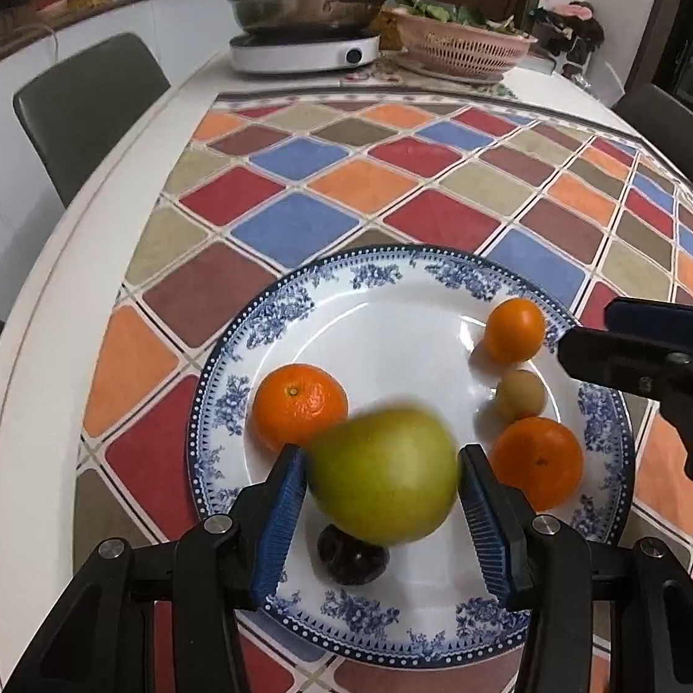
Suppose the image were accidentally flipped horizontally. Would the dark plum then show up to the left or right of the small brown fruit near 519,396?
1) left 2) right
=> 2
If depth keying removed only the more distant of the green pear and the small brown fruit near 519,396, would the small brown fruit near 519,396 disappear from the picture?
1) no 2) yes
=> 2
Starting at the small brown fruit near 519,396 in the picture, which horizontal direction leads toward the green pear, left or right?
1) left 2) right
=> 1
